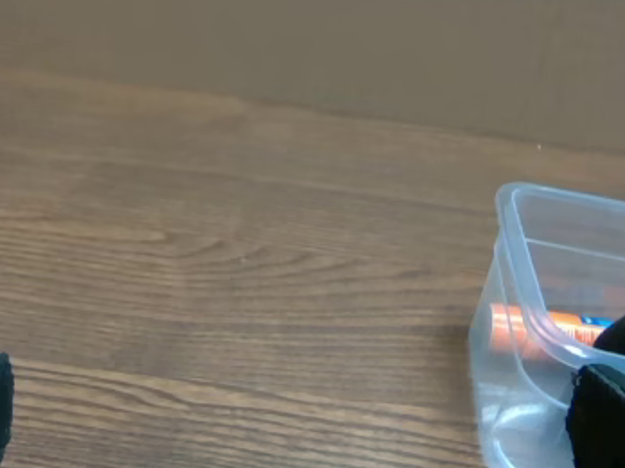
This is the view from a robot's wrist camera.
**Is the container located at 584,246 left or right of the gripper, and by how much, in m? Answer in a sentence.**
The lateral move that lines the hand up with the container located at 584,246 is 0.164 m right.

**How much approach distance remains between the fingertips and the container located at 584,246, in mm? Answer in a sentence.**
The container located at 584,246 lies ahead of the gripper tips, along the gripper axis, by 205 mm.

